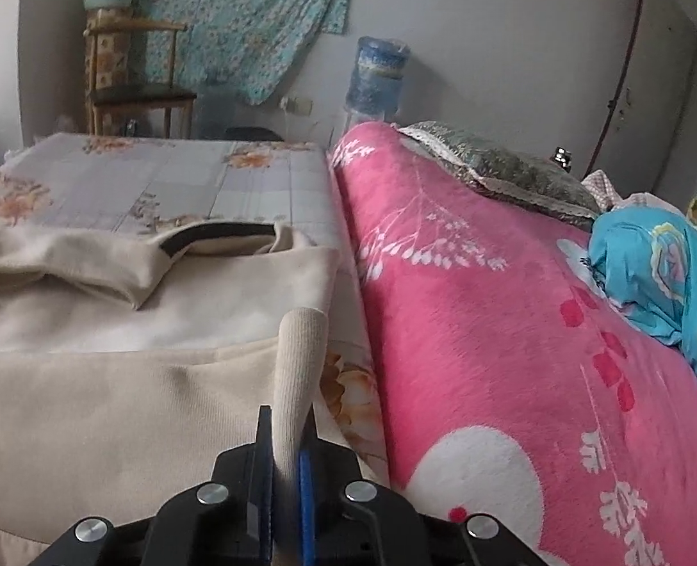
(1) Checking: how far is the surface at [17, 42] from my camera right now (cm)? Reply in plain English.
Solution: The depth of the surface at [17, 42] is 98.4cm.
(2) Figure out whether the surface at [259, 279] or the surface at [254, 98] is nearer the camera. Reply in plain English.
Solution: Weighing the surface at [254, 98] against the surface at [259, 279] for camera distance, the nearer is the surface at [259, 279].
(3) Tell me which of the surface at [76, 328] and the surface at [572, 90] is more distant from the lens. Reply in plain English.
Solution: Of the surface at [76, 328] and the surface at [572, 90], the more remote from the camera is the surface at [572, 90].
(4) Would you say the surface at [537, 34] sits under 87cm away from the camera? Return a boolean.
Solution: False
